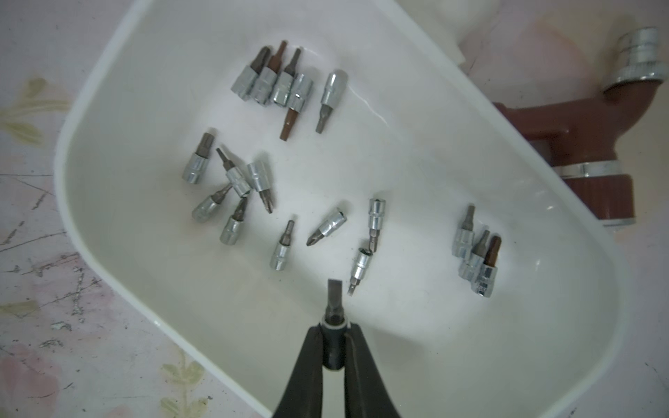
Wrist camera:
| Euclidean distance pixel (x=290, y=124) to pixel (x=224, y=360) (mm) | 126 |
| Euclidean distance pixel (x=141, y=394) to pixel (x=54, y=102) (mm) | 221 |
| Euclidean distance pixel (x=140, y=65) to pixel (x=234, y=360) (mm) | 137 |
